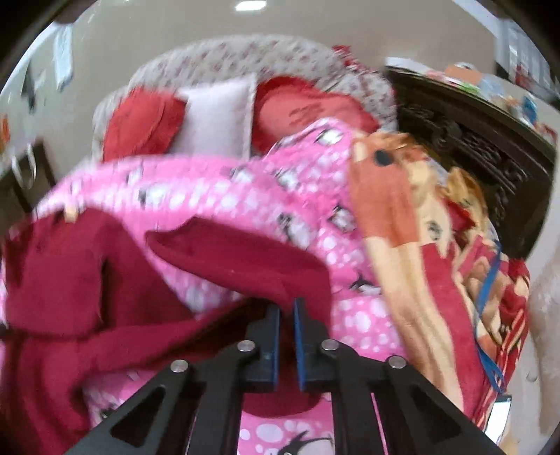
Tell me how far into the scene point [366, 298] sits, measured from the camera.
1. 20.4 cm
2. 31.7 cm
1
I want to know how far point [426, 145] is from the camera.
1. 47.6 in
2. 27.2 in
2
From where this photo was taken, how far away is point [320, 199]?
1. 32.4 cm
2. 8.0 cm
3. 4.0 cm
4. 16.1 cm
1
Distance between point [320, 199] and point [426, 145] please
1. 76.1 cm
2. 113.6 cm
1
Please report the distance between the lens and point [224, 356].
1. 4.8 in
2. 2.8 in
2
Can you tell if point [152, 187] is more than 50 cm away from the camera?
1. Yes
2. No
2
